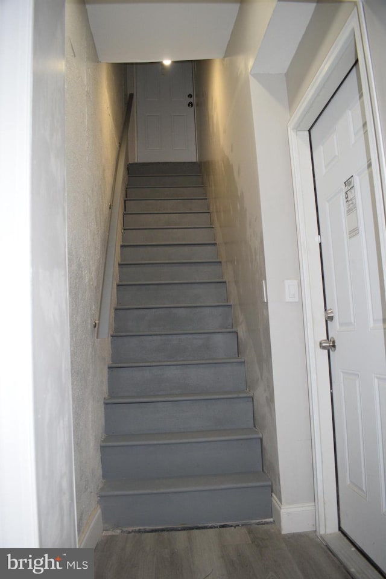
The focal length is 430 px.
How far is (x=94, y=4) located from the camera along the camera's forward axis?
93.7 inches

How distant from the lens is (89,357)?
2107 mm

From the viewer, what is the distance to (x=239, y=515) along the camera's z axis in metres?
2.09

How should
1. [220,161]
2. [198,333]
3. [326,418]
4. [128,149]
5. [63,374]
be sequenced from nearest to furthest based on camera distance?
[63,374]
[326,418]
[198,333]
[220,161]
[128,149]

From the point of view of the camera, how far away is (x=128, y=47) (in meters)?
2.76

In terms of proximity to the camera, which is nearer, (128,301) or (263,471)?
(263,471)

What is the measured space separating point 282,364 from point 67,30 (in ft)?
5.98

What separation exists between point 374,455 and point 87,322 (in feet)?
4.43

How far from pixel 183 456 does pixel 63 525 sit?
1358mm

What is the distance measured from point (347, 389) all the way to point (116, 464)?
4.09 feet

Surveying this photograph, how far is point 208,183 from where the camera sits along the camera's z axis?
4.46 metres

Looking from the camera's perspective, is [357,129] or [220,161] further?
[220,161]

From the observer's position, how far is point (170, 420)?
2.46m

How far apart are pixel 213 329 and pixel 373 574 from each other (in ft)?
5.86

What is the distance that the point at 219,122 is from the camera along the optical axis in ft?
11.6

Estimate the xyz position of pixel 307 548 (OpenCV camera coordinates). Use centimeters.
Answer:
(48, 109, 181)

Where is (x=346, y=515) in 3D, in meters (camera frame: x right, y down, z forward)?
(0.66, 0.97, 1.85)

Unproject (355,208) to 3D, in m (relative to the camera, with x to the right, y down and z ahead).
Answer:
(0.64, -0.32, 1.70)

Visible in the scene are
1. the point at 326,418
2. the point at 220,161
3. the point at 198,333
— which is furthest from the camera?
the point at 220,161

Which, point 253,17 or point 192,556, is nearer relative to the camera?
point 192,556

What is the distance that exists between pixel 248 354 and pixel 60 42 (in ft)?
6.31

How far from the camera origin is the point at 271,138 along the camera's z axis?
7.26ft

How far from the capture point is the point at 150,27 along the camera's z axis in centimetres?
253
